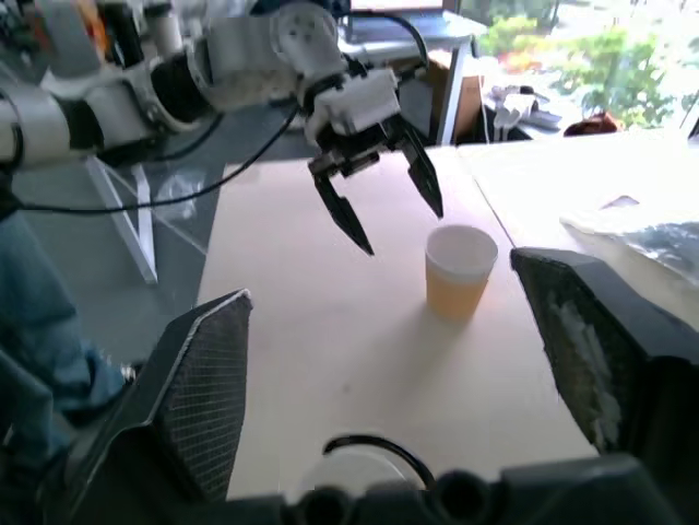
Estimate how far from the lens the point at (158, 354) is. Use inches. 2.8
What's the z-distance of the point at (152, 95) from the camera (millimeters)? 368
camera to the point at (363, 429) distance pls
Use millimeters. 360
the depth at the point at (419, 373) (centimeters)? 40.7
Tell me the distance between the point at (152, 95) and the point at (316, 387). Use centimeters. 29.3
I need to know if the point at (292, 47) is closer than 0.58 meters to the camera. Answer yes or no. yes
